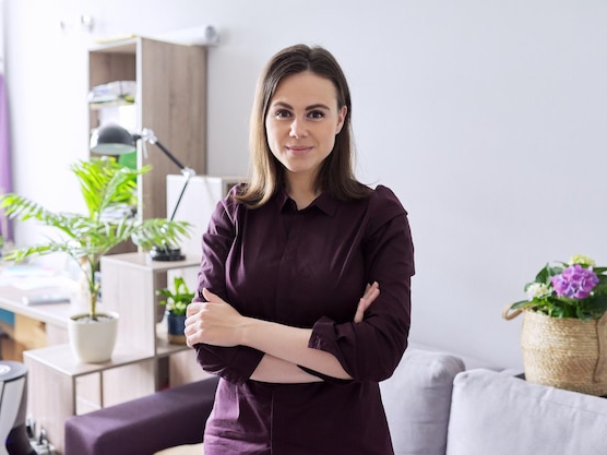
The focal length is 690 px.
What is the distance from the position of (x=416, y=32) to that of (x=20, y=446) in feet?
6.18

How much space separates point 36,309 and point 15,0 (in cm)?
246

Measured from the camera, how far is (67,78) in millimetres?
3982

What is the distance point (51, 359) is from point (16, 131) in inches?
103

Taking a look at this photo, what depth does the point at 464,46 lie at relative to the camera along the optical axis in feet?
6.91

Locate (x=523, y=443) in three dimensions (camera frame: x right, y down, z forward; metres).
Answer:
(0.51, 0.50, 1.58)

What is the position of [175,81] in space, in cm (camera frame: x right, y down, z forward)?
(-55, -63, 296)

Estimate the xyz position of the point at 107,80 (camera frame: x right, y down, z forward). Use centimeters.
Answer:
(-94, -70, 331)

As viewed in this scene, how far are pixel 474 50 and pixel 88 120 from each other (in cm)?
199

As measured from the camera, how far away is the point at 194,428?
7.20 feet

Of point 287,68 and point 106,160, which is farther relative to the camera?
point 106,160

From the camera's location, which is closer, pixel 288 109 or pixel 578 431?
pixel 288 109

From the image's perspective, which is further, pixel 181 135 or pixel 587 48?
pixel 181 135

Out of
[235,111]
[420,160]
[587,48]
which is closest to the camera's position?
[587,48]

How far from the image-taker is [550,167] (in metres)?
1.94

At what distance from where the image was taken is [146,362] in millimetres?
2471

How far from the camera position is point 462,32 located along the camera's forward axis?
2.11 m

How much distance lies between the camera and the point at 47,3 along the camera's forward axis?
4.11 m

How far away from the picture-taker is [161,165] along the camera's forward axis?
9.72ft

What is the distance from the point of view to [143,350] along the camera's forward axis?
2456mm

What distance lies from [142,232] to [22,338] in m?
1.26

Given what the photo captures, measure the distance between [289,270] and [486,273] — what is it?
1057 mm

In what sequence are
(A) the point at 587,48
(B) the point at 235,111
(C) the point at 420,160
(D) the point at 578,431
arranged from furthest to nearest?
(B) the point at 235,111 → (C) the point at 420,160 → (A) the point at 587,48 → (D) the point at 578,431
